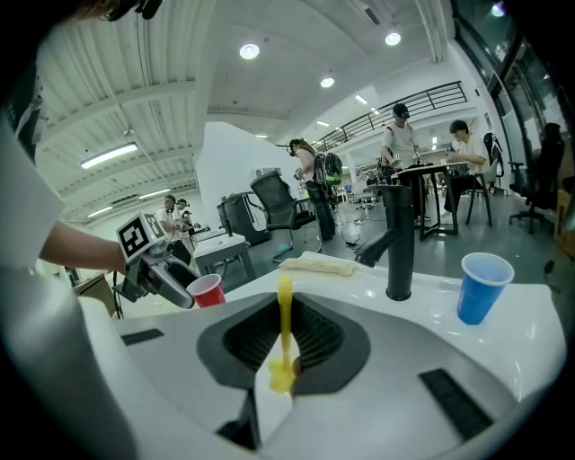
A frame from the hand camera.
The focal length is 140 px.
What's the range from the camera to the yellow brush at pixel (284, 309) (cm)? About 8.9 centimeters
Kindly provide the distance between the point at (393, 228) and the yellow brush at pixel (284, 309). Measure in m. About 0.176 meters
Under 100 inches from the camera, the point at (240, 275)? Yep
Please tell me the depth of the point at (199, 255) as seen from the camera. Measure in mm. About 868 millimeters
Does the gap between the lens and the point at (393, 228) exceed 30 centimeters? Nope
